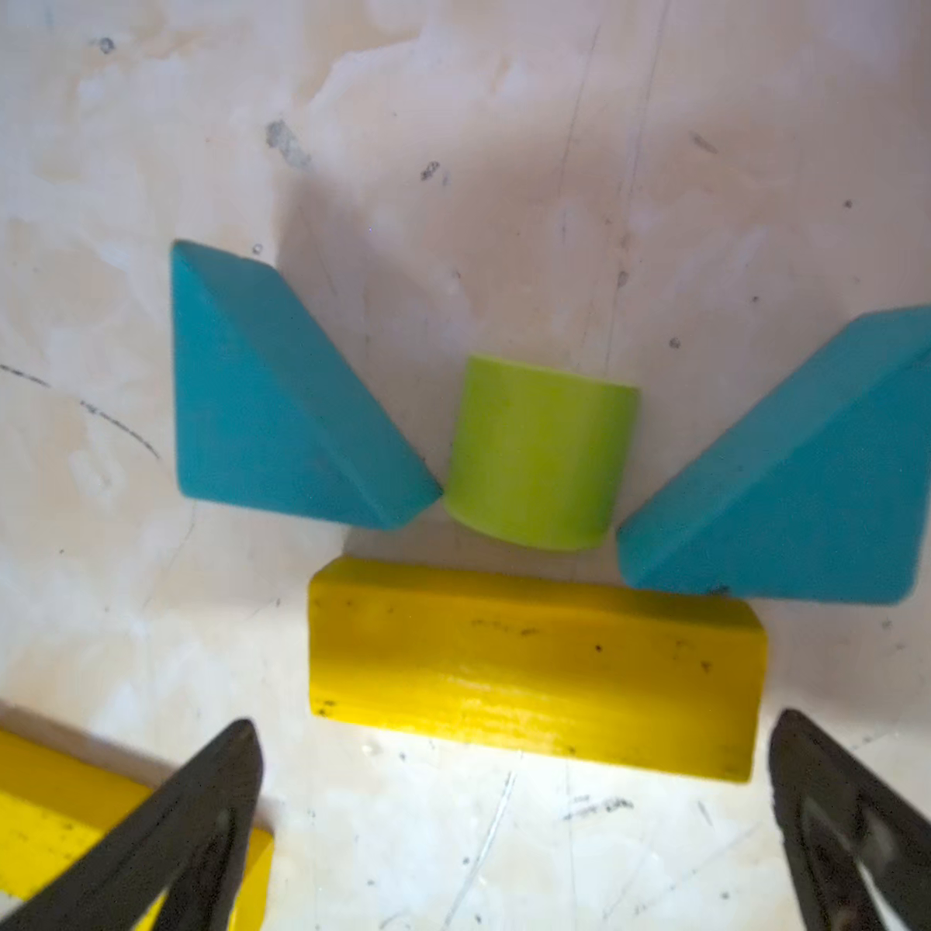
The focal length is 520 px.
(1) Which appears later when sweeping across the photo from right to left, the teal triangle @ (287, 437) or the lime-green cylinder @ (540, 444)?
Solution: The teal triangle.
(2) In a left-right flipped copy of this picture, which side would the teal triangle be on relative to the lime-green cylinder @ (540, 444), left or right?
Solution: Right.
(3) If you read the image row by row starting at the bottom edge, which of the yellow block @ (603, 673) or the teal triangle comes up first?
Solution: The yellow block.
